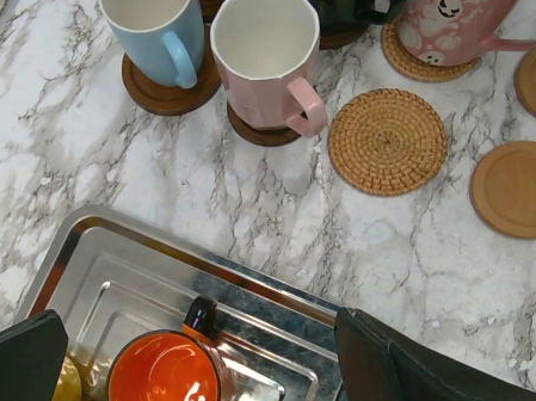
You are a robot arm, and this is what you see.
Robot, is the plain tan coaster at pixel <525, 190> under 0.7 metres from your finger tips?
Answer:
yes
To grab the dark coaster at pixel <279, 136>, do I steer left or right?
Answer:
right
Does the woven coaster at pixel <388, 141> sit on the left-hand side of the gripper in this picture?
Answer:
no
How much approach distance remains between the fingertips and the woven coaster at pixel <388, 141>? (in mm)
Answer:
about 285 millimetres
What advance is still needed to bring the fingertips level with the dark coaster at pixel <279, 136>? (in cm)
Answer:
about 30.2 centimetres
